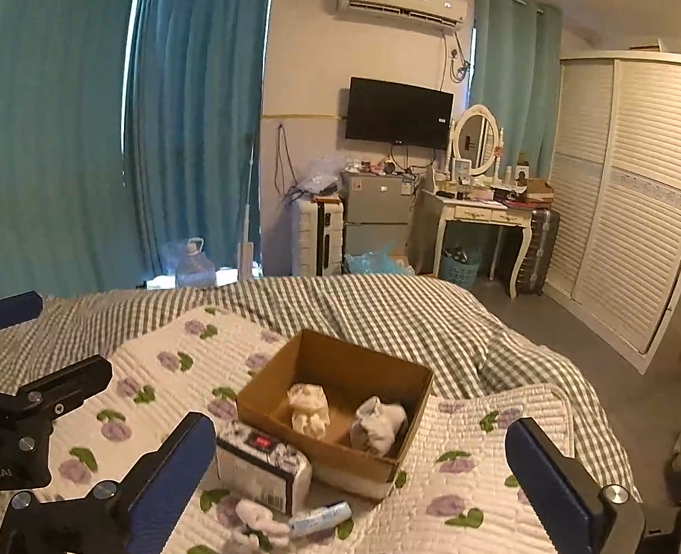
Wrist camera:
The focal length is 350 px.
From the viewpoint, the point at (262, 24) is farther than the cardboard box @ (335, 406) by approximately 1.303 meters.
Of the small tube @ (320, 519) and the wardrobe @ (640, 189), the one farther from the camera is the wardrobe.
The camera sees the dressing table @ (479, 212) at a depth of 2.110 meters.
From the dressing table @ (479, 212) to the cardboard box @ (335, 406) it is 1.919 meters.
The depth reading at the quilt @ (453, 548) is 0.262 meters.
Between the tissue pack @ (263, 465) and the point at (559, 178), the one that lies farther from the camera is the point at (559, 178).
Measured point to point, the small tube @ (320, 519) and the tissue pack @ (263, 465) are 0.088 meters apart.
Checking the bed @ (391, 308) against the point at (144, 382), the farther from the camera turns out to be the bed @ (391, 308).
